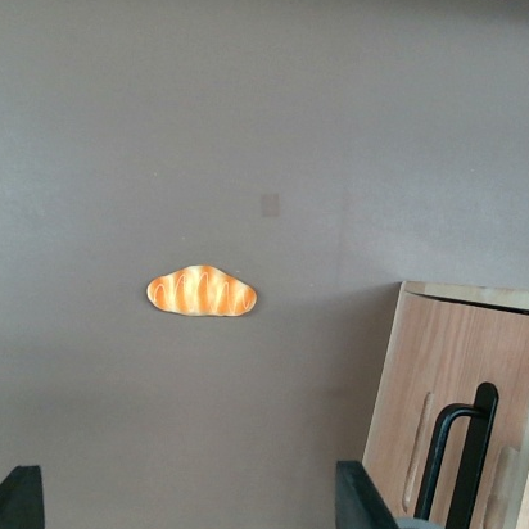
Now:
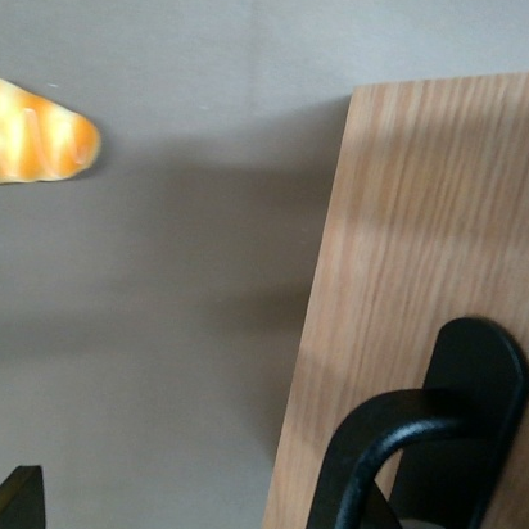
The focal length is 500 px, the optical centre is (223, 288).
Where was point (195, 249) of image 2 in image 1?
[301, 360]
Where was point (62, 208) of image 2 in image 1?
[233, 330]
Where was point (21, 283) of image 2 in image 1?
[206, 367]
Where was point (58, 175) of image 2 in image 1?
[234, 313]
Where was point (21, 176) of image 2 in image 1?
[217, 312]
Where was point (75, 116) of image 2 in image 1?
[246, 286]
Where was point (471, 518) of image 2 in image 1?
moved
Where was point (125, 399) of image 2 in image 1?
[251, 447]
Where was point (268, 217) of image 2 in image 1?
[345, 346]
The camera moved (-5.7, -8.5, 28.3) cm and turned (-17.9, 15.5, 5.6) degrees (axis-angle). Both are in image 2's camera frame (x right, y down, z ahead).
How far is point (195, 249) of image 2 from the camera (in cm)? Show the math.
Match in image 1: (301, 360)
Lens distortion: small
Without the rotation = (301, 360) rotated by (17.9, -15.5, -5.6) degrees = (163, 201)
Shift in y = 201 − 249 = -48 px
Pixels from centre = 201 − 288 = -87 px
Depth = (focal length × move down − pixels from centre × move ahead) / shift = (500 × (-8.5) − (-87) × 28.3) / (-48) = (-4250 − (-2462.1)) / (-48) = -1787.9 / (-48) = 37.2 cm
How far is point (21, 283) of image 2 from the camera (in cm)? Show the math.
Match in image 1: (206, 367)
Lens distortion: small
Without the rotation = (206, 367) rotated by (17.9, -15.5, -5.6) degrees = (65, 217)
Shift in y = 217 − 283 = -66 px
Pixels from centre = 217 − 288 = -71 px
Depth = (focal length × move down − pixels from centre × move ahead) / shift = (500 × (-8.5) − (-71) × 28.3) / (-66) = (-4250 − (-2009.3)) / (-66) = -2240.7 / (-66) = 33.9 cm
